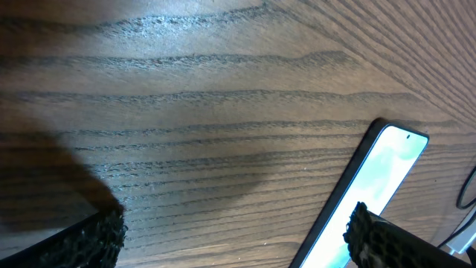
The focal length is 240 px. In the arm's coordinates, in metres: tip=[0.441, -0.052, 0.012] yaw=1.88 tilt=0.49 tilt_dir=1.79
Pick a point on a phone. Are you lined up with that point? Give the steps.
Phone: at (392, 145)
Spot straight below the gripper: (213, 185)
Error right in the picture ≈ 0.128 m
Error up in the picture ≈ -0.008 m, after correcting for the viewing angle (in raw pixels, the point is above the landing spot)
Picture right, in the arm's axes = (cos(yaw), sin(yaw)) = (cos(1.88), sin(1.88)) = (-0.304, 0.953)
Picture up, in the arm's axes = (-sin(yaw), cos(yaw)) = (-0.953, -0.304)
Move = error right × picture right + error up × picture up = 0.128 × (-0.304, 0.953) + (-0.008) × (-0.953, -0.304) = (-0.031, 0.124) m
New position = tip + move = (0.441, -0.052) + (-0.031, 0.124) = (0.410, 0.072) m
Distance to move = √((-0.031)² + 0.124²) = 0.128 m
Lined up (within 0.02 m)? 0.128 ≥ 0.02, so no
